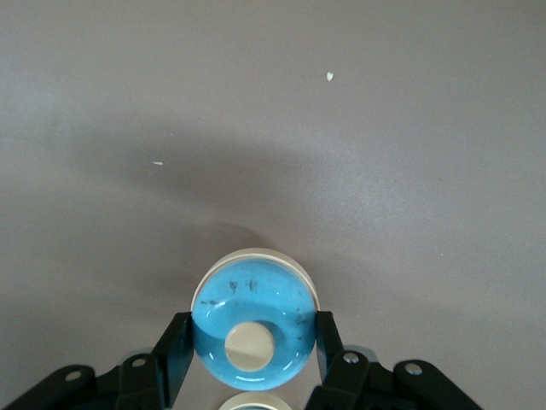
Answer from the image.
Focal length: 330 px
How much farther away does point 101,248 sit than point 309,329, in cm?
8.7 centimetres more distance.
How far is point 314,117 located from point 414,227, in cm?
10.0 centimetres or so.
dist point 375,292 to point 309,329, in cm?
Straight line: 10.2 centimetres.
